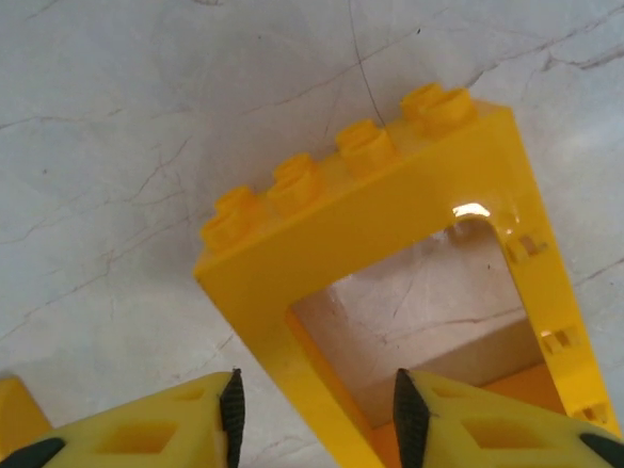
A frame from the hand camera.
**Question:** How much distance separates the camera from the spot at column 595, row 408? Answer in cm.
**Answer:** 9.6

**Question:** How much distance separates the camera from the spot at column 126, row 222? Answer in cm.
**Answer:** 10.8

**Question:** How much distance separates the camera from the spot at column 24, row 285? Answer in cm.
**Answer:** 11.5

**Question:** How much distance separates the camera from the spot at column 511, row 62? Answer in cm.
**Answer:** 9.5

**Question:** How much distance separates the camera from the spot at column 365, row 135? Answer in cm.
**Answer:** 8.2

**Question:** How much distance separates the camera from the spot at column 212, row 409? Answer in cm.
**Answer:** 7.2

